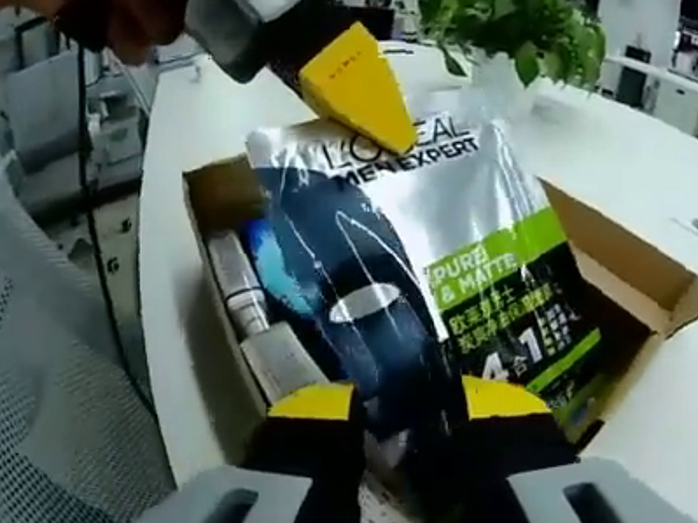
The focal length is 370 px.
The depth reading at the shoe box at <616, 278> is 251mm.
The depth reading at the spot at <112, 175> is 1884mm.
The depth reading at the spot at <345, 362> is 113mm.
